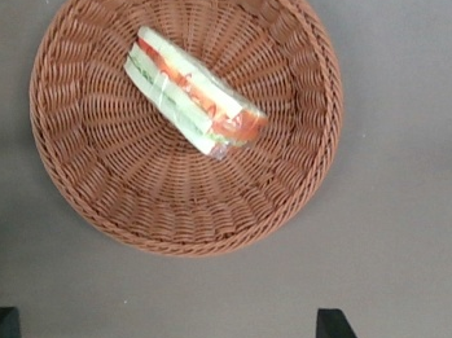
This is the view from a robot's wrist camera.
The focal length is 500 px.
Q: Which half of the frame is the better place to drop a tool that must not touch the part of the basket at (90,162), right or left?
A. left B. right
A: B. right
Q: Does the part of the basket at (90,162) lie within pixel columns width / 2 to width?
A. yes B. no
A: B. no
